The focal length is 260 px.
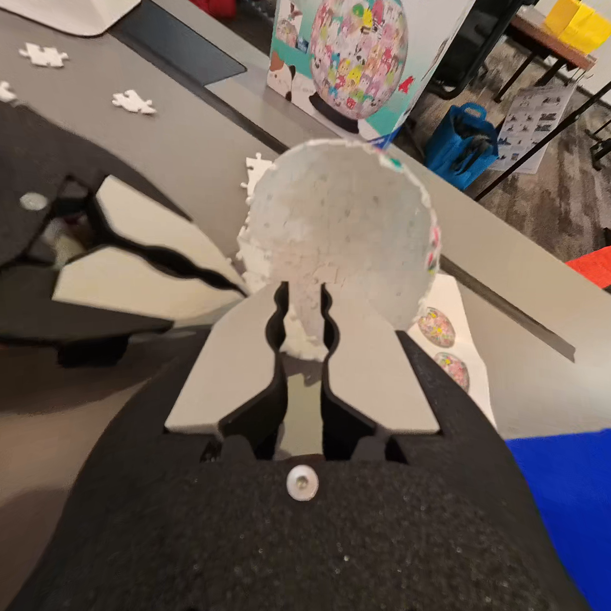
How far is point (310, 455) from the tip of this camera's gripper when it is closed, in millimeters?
119

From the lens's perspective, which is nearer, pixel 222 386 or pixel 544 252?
pixel 222 386

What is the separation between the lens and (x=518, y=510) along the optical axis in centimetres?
4.9

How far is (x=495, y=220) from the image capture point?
390mm

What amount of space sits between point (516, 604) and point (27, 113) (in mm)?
189

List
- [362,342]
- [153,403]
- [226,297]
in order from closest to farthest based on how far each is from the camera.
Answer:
1. [153,403]
2. [362,342]
3. [226,297]

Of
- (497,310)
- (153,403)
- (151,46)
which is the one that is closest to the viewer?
(153,403)

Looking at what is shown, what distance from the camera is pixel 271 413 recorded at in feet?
0.230

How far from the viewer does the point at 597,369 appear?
0.995 ft

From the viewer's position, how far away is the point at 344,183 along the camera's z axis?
0.503ft

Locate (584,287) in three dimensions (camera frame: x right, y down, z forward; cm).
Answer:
(41.0, -2.6, 37.6)

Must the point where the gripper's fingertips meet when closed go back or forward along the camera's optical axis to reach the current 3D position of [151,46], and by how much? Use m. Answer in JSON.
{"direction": "forward", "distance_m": 0.183}

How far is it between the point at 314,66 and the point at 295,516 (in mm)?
434

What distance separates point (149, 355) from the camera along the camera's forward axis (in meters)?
0.176

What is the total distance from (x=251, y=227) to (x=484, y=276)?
0.300 m

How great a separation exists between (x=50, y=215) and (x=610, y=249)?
6.321ft

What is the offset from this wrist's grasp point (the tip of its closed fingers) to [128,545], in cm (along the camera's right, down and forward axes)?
(-2.8, 4.9, -10.2)

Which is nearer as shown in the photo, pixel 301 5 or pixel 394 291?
pixel 394 291

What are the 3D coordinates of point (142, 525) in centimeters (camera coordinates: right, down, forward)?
(-2.8, 3.7, 4.3)

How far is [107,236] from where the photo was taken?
0.111 metres

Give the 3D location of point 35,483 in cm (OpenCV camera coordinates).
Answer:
(-14.1, 9.3, 13.4)

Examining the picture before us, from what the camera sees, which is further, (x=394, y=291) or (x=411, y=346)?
(x=394, y=291)

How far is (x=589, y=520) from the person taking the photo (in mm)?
156

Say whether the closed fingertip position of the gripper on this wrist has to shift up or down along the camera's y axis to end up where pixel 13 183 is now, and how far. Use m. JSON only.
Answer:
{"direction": "up", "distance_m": 0.031}

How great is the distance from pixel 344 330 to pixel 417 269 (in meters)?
0.070

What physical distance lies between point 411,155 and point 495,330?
6.001 feet

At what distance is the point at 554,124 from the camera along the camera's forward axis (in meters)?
1.466
